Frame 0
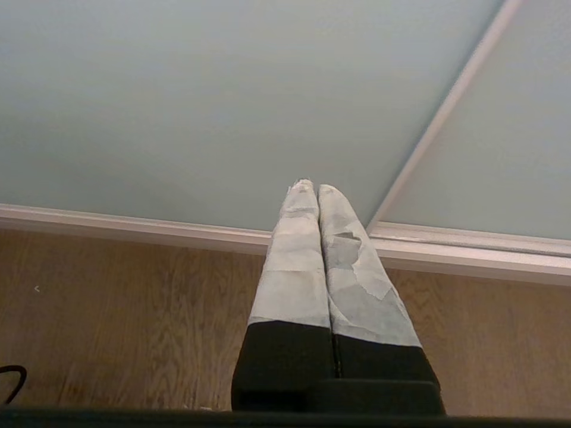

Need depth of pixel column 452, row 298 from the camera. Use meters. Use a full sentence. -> The z-distance from the camera to pixel column 452, row 298 is 0.779 m.
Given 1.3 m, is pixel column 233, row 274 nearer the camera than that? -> Yes
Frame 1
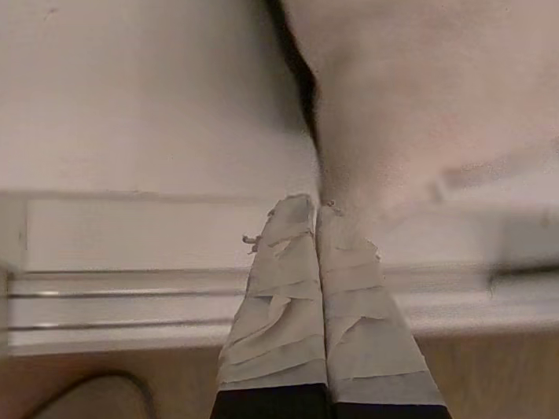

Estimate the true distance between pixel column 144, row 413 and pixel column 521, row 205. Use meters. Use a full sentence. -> The real-world distance between pixel column 144, row 413 and pixel column 521, row 205 is approximately 0.576 m.
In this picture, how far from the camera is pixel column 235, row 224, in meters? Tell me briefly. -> The camera depth at pixel column 235, row 224 is 0.734 m.
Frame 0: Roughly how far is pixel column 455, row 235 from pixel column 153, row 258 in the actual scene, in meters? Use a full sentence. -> Taking depth into account, pixel column 455, row 235 and pixel column 153, row 258 are 0.565 m apart.
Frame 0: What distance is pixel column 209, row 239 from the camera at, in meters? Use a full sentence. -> Pixel column 209, row 239 lies at roughly 0.693 m from the camera.
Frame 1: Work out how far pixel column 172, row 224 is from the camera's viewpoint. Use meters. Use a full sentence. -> In camera coordinates, pixel column 172, row 224 has a depth of 0.698 m.
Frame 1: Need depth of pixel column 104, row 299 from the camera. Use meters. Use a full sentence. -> The photo places pixel column 104, row 299 at a depth of 0.645 m.
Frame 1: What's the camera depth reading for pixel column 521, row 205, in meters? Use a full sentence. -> The distance from the camera to pixel column 521, row 205 is 0.314 m.
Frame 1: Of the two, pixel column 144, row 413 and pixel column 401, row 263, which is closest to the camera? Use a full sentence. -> Between pixel column 144, row 413 and pixel column 401, row 263, the one closer to the camera is pixel column 144, row 413.
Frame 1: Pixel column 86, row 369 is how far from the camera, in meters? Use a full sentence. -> Pixel column 86, row 369 has a depth from the camera of 0.675 m.
